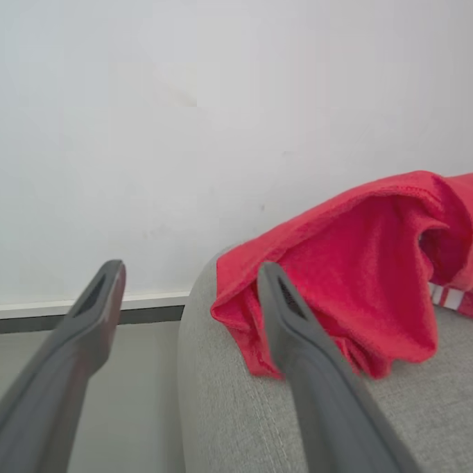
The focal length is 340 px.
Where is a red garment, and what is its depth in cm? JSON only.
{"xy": [358, 262], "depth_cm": 21.1}
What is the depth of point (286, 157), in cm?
56.0
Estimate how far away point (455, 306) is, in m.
0.22
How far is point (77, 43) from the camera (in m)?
0.44
